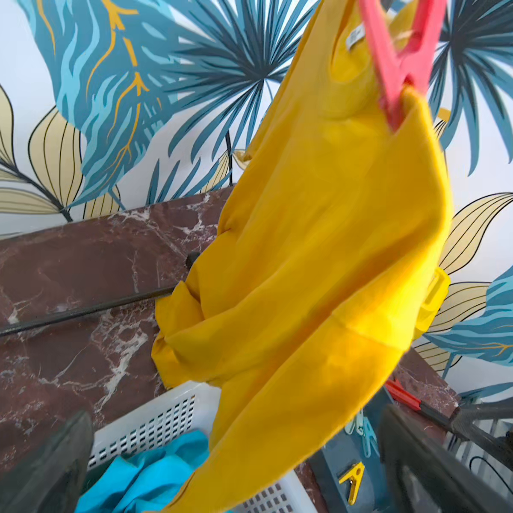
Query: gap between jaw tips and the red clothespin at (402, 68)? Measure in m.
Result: 0.132
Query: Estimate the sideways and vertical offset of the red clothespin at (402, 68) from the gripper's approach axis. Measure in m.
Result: right 0.063, up 0.098
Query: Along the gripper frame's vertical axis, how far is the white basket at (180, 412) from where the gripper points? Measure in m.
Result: down 0.229
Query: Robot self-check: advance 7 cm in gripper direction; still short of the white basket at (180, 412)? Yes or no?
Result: Yes
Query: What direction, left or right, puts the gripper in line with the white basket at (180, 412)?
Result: left
